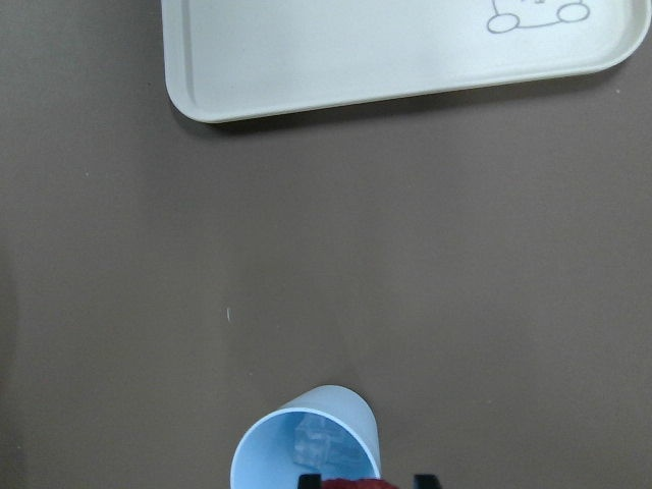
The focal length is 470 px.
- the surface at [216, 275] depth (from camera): 33 cm
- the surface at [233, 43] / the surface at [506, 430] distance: 31 cm
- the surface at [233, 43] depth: 33 cm
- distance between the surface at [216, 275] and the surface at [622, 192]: 26 cm
